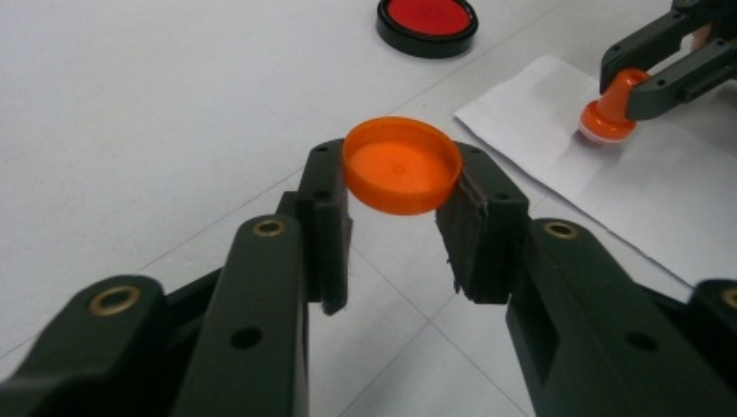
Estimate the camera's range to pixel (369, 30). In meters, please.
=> Approx. 0.259m
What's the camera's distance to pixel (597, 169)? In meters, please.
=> Approx. 0.203m
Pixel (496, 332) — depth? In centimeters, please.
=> Approx. 14.9cm
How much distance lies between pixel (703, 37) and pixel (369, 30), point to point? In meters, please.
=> Approx. 0.188m
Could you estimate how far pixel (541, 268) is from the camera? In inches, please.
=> Approx. 2.8in
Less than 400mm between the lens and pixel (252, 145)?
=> Yes
